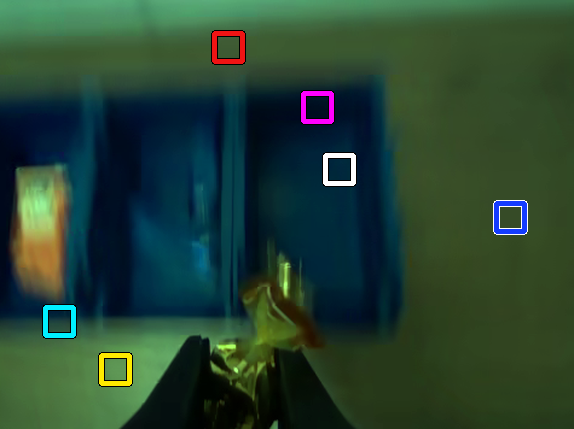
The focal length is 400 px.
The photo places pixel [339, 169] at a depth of 32.8 centimetres.
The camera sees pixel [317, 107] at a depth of 30.6 centimetres.
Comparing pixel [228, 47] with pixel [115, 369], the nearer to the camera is pixel [115, 369].
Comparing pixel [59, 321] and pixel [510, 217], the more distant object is pixel [510, 217].
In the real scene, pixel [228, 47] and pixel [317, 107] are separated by 12.1 centimetres, point to point.
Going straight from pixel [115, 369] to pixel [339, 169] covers 23.3 centimetres.
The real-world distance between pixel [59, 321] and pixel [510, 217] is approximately 34.5 centimetres.
